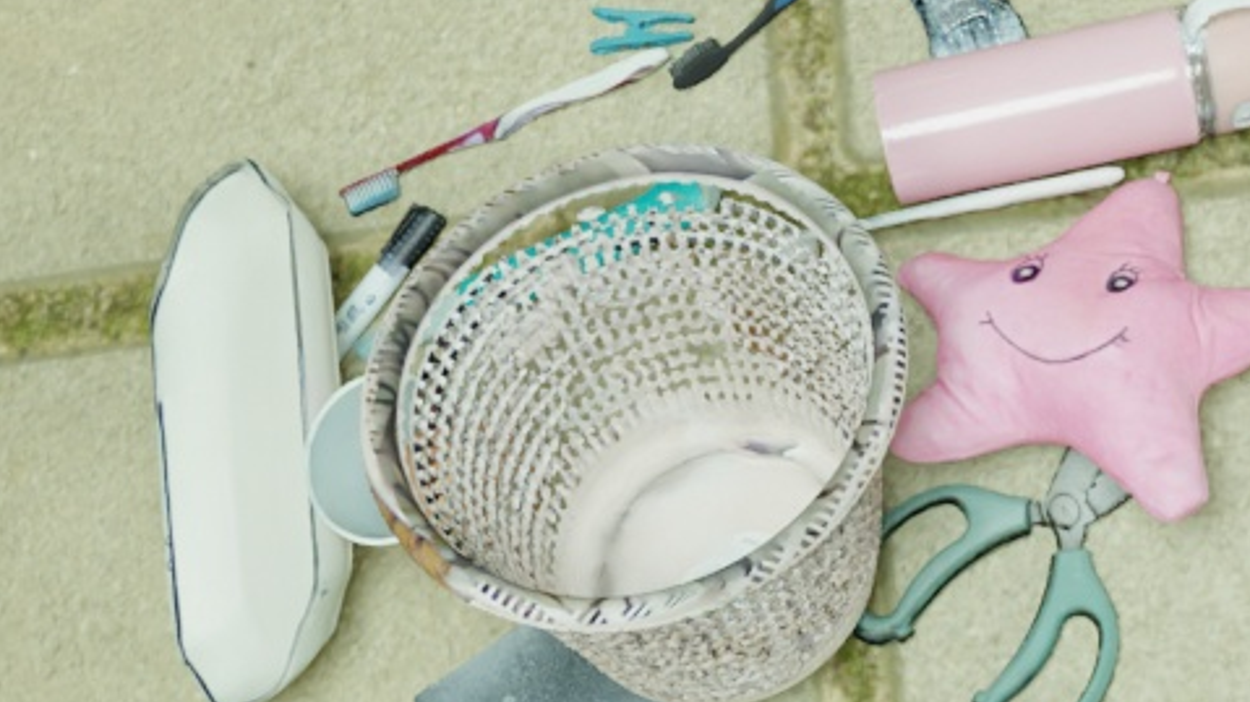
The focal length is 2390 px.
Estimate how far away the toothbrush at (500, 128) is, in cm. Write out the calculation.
Edges: (344, 204), (676, 49)
True span parallel to the image plane ~ 18.6 cm
Apparent span = sqrt((676 - 344)**2 + (204 - 49)**2) = 366 px
Depth = focal length * true span / apparent span = 2390 * 18.6 / 366 = 121.5 cm
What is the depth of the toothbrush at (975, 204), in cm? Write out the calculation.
Edges: (857, 222), (1126, 173)
True span parallel to the image plane ~ 13.1 cm
Apparent span = sqrt((1126 - 857)**2 + (222 - 173)**2) = 273 px
Depth = focal length * true span / apparent span = 2390 * 13.1 / 273 = 114.7 cm
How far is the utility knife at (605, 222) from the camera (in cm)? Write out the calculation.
Edges: (342, 347), (712, 189)
True span parallel to the image plane ~ 20.1 cm
Apparent span = sqrt((712 - 342)**2 + (347 - 189)**2) = 402 px
Depth = focal length * true span / apparent span = 2390 * 20.1 / 402 = 119.5 cm
